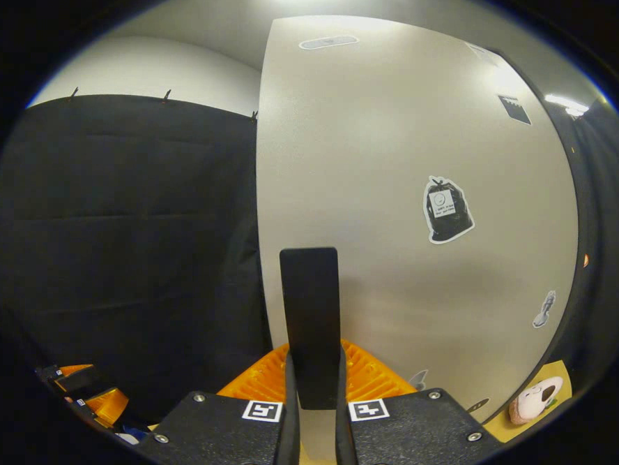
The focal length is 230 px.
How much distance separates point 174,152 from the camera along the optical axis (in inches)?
13.50

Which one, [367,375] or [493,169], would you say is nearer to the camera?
[367,375]

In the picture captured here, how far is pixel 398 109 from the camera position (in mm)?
148

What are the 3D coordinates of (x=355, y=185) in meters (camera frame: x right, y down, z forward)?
(0.036, -0.041, 0.167)

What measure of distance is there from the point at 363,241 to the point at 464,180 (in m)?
0.095

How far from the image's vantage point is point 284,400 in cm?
6.4

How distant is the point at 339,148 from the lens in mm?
172

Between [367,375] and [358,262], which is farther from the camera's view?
[358,262]

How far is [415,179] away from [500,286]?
116 millimetres

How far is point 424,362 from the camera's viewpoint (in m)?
0.142

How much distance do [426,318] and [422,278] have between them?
0.125 feet

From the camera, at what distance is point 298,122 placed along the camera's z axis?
7.45 inches

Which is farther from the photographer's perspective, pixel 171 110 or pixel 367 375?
pixel 171 110

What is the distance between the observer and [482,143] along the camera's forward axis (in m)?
0.122

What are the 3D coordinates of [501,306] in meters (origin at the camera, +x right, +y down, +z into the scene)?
(0.151, 0.064, 0.118)

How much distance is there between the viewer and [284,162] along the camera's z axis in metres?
0.196

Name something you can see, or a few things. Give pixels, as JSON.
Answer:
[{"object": "toy", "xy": [535, 399]}]

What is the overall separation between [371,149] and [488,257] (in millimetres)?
130
